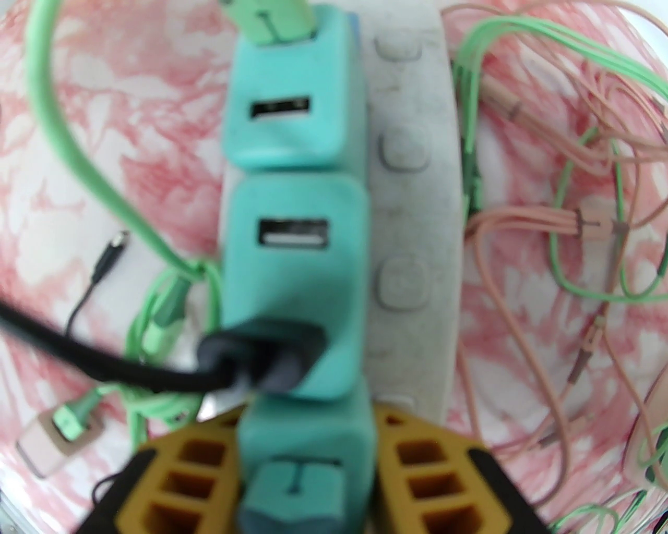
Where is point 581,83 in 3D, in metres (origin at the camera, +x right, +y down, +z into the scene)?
(0.158, -0.100, 0.134)

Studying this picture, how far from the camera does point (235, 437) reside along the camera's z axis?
2.69 inches

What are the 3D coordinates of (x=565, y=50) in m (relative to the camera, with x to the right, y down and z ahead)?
(0.155, -0.124, 0.137)

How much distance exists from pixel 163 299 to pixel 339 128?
8.6 centimetres

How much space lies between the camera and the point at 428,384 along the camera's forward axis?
0.302ft

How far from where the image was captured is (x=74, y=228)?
147mm

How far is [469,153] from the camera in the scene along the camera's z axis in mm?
129

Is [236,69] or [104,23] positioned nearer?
[236,69]

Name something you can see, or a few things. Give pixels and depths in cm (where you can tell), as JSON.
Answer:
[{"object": "white socket strip", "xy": [413, 208], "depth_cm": 9.8}, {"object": "thick black cable", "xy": [105, 360]}, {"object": "green cable", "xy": [52, 104]}]

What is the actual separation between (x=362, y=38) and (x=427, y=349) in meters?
0.107

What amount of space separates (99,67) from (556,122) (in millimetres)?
258

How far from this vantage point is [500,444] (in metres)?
0.128

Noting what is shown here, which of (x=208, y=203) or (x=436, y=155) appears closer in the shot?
(x=436, y=155)

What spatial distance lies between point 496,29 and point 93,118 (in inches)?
8.29

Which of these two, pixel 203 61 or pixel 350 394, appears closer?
pixel 350 394

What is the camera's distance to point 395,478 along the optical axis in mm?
54

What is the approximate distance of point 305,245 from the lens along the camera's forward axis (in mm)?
61

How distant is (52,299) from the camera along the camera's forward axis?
0.146m
